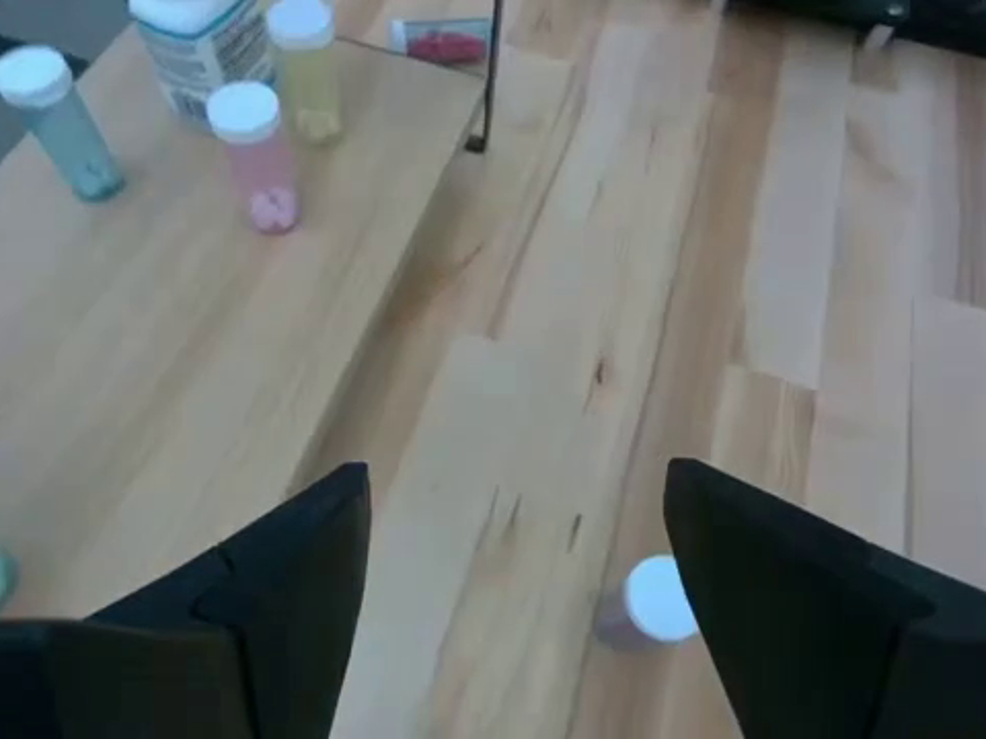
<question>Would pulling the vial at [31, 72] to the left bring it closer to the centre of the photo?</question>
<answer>No.</answer>
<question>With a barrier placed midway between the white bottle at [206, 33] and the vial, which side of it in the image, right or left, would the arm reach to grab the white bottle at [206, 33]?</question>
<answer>Right.</answer>
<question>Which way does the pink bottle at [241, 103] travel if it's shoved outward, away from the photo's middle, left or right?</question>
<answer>Left.</answer>
